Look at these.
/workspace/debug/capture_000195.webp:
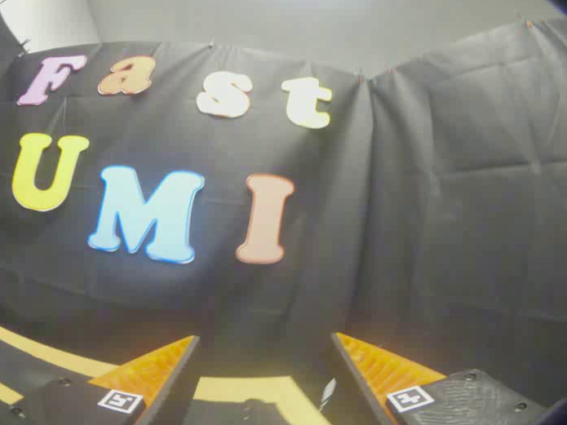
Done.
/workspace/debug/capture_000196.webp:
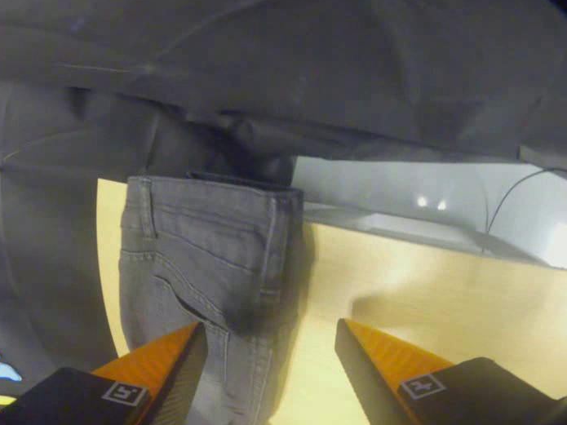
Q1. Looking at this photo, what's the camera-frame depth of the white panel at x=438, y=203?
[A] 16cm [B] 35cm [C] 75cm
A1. [C] 75cm

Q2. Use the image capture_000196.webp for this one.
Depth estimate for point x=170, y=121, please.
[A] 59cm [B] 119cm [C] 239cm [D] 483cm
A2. [A] 59cm

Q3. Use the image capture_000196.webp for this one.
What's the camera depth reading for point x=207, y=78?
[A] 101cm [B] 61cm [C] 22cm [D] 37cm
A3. [D] 37cm

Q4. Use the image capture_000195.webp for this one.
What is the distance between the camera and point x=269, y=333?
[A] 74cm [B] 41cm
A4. [A] 74cm

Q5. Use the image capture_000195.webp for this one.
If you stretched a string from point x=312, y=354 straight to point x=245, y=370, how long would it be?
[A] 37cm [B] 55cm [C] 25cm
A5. [C] 25cm

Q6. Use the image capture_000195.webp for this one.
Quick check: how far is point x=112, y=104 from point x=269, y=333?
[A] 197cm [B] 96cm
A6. [B] 96cm

